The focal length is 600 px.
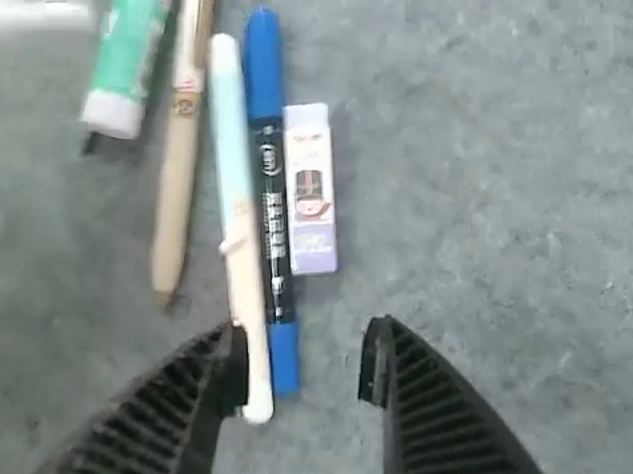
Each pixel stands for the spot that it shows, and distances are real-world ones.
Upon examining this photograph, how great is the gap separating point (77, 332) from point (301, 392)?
8.8 cm

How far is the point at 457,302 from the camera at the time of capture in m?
0.228

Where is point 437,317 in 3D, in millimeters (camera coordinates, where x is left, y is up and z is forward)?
(-45, -30, 228)

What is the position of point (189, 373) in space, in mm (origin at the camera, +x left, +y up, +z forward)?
(25, -27, 116)

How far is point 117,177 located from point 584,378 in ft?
0.623

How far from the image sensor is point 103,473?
0.088 metres

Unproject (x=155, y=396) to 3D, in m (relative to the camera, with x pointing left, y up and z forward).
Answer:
(0.029, -0.029, 0.107)

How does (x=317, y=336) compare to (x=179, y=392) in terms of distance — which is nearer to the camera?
(x=179, y=392)

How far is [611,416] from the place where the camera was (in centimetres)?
22.5

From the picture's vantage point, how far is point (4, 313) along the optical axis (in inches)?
8.88

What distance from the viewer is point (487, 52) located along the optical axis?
0.775 ft

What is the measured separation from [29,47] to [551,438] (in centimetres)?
24.6

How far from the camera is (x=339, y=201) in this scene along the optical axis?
231mm

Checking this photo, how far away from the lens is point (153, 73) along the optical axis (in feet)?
0.766

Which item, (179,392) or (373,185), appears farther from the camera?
(373,185)

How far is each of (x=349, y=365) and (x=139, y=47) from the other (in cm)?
13.9

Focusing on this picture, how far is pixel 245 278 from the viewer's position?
0.218m

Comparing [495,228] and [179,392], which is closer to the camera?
[179,392]

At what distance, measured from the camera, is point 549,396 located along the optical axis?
0.740 feet

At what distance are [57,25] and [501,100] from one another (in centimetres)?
17.2

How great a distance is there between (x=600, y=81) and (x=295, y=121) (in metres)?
0.117
